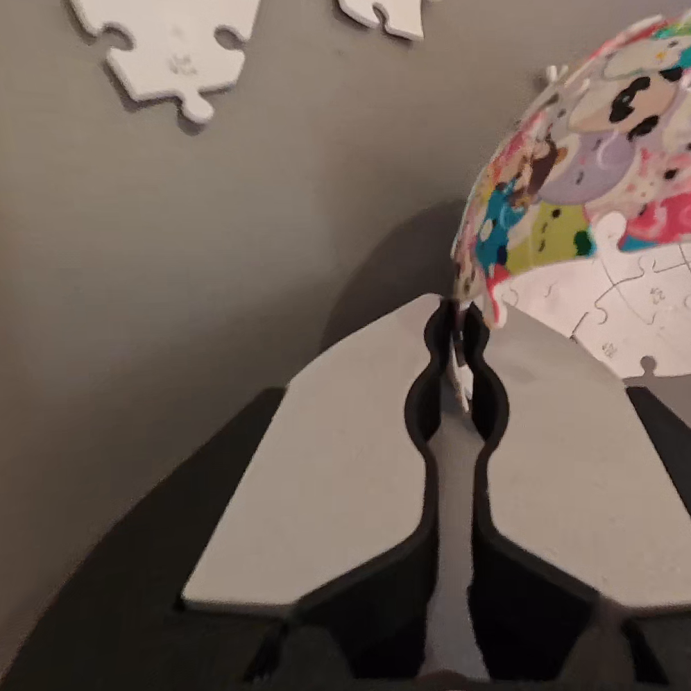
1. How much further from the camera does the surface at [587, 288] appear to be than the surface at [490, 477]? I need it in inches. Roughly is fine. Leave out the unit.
3
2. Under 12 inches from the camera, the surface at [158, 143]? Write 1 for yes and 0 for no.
1
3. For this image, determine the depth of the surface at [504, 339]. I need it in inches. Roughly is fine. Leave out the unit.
4
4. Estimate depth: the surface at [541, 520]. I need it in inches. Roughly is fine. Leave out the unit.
3
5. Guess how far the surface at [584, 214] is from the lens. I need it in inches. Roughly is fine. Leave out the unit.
3
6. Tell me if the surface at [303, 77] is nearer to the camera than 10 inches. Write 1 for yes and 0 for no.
1
